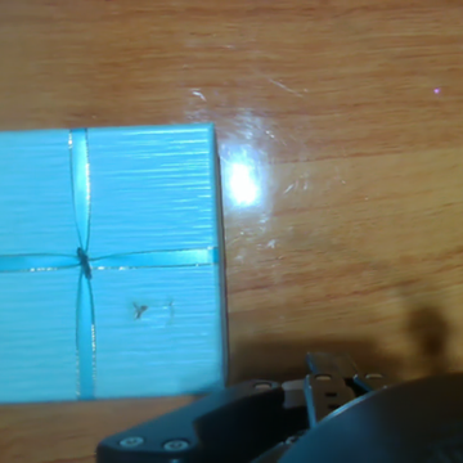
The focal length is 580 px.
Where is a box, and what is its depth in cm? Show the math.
Position in the image: (86, 288)
Edge pixels: (80, 129), (90, 398)
Size in the image = sqrt((90 - 80)^2 + (398 - 129)^2) = 269 px
Actual size ≈ 14.9 cm
Depth = focal length * actual size / size in the image = 580 * 14.9 / 269 = 32.1 cm
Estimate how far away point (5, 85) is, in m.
0.403
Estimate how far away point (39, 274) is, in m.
0.321
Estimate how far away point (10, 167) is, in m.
0.323
